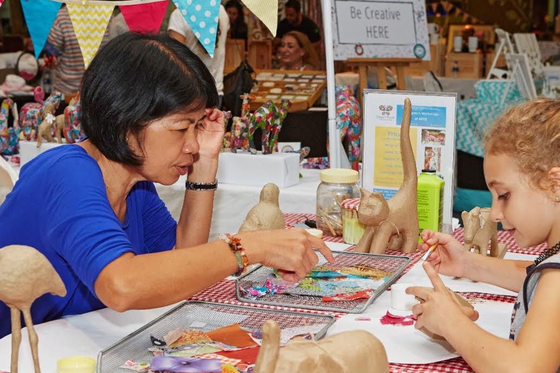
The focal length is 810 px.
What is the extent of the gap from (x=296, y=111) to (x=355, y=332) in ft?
12.5

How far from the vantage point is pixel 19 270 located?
3.73 feet

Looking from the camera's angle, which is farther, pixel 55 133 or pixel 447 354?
pixel 55 133

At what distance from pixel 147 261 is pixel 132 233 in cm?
53

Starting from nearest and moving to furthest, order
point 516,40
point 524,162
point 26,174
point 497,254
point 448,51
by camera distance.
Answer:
1. point 524,162
2. point 26,174
3. point 497,254
4. point 516,40
5. point 448,51

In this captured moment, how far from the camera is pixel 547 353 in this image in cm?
117

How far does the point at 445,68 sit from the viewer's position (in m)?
9.36

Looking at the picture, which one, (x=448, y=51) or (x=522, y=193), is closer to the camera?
(x=522, y=193)

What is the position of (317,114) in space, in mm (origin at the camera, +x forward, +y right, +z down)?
(4761, 223, -422)

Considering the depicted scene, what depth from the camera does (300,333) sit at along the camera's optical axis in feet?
4.77

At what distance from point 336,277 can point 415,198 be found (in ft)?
1.37

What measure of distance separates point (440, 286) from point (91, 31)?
1.83 meters

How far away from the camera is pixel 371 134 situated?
2446 mm

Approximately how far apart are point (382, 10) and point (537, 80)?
14.3 feet

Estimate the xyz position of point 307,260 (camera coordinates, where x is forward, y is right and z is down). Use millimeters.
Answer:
(1530, 51, 140)

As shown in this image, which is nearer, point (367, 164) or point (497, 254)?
point (497, 254)

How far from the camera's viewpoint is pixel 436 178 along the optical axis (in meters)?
2.28

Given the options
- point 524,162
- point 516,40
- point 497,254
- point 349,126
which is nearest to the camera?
point 524,162

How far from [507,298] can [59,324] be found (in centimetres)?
93

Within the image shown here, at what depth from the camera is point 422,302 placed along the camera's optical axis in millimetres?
1368

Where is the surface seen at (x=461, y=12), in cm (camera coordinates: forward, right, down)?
(1378, 309, -297)

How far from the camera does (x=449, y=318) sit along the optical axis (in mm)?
1294

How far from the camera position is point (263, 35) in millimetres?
8569
